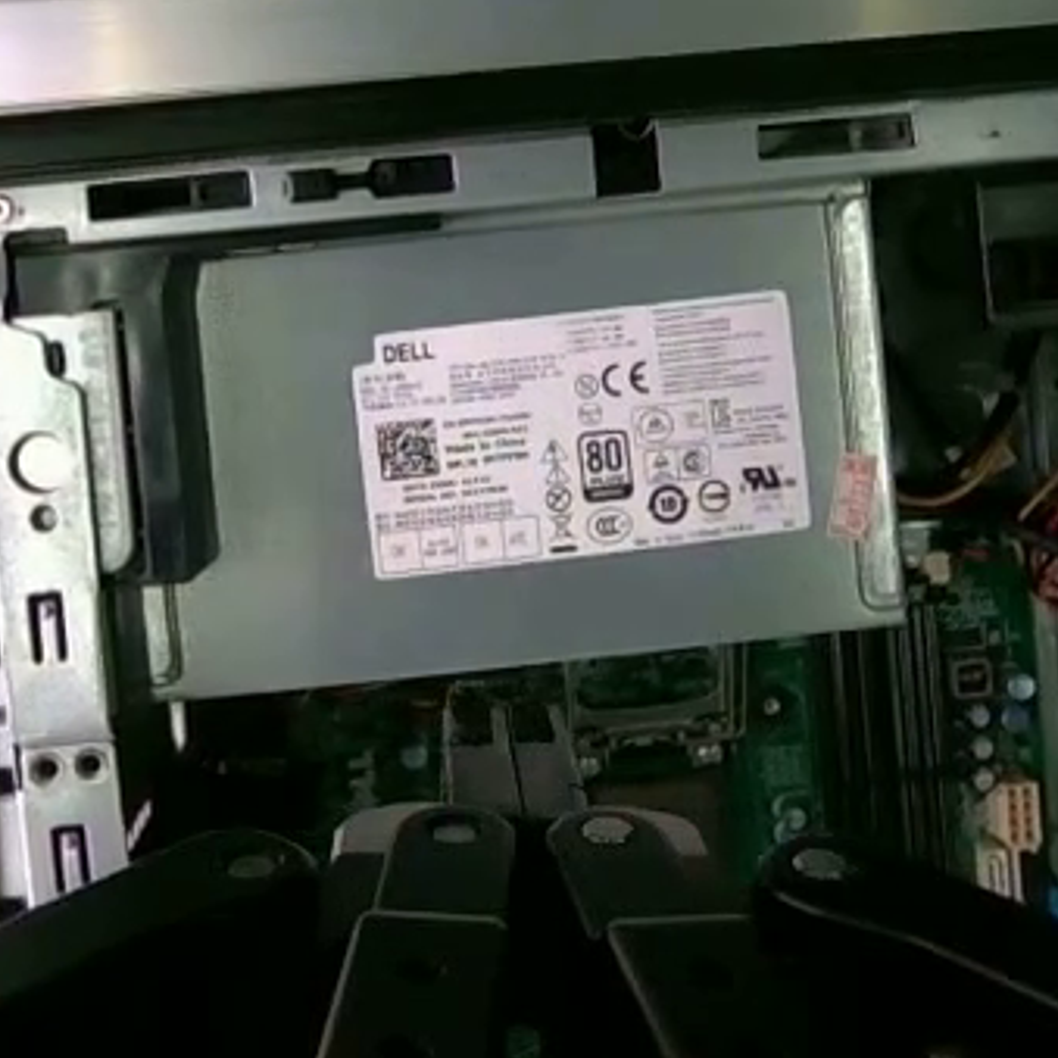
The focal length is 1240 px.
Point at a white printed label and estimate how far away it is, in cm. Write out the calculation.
Position in the image: (594, 432)
Opposite edges: (364, 459), (798, 410)
Apparent size = sqrt((798 - 364)**2 + (459 - 410)**2) = 437 px
Actual size ~ 7.7 cm
Distance from the camera = focal length * actual size / apparent size = 1240 * 7.7 / 437 = 21.8 cm
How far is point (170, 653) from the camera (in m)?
0.214
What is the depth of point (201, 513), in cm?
21.0
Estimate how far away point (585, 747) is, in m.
0.352
